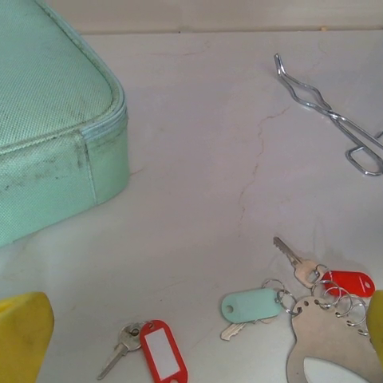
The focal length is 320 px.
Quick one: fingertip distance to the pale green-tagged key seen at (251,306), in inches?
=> 6.5
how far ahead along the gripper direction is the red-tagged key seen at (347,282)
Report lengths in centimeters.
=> 14.0
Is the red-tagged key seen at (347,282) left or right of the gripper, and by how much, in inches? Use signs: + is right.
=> +4.8
